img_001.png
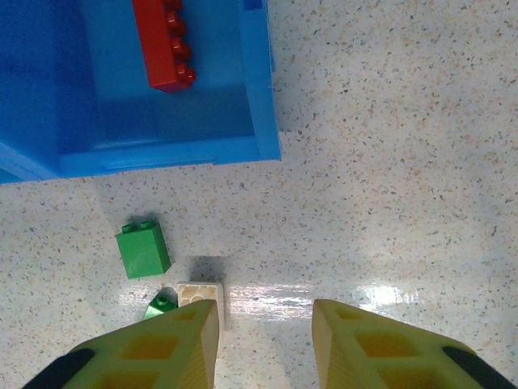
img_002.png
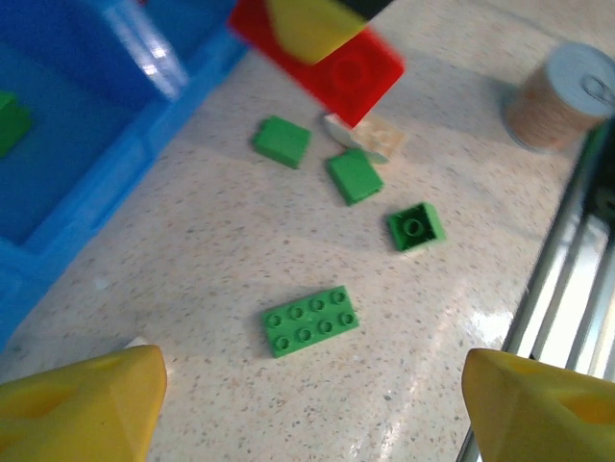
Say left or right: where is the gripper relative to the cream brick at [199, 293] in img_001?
right
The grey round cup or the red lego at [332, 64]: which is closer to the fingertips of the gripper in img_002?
red lego
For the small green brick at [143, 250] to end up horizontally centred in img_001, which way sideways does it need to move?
right
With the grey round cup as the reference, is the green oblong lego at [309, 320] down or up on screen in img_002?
down
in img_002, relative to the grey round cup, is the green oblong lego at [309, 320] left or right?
left
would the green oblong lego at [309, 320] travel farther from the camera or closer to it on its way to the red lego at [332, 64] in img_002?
closer
